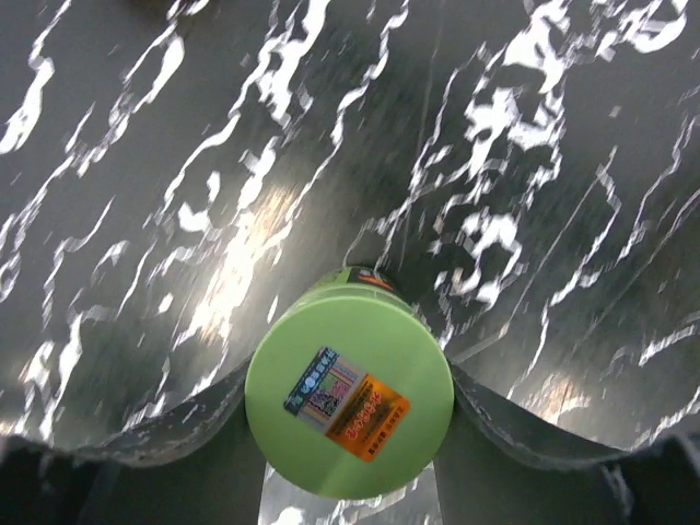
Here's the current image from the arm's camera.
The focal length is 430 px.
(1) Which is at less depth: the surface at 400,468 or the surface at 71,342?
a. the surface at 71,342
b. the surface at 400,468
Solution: b.
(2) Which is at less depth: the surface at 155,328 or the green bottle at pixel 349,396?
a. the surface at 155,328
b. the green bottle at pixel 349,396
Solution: b.
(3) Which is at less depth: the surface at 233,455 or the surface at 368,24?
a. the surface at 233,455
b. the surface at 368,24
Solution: a.
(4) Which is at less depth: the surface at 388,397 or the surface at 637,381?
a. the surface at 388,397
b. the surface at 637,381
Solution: a.
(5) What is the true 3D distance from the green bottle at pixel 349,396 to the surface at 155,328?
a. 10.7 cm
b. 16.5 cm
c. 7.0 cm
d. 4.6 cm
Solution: b.
